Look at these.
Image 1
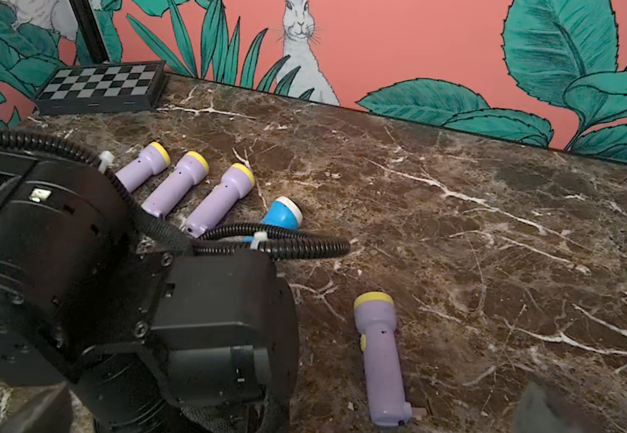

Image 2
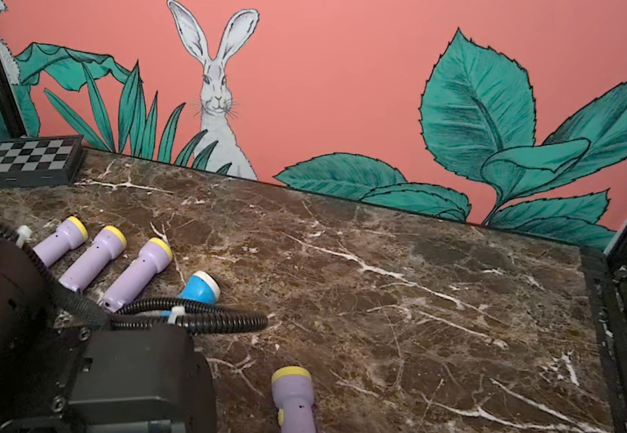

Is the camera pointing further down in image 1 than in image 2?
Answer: yes
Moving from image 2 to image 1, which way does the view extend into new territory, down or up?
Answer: down
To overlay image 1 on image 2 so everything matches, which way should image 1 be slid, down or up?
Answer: down
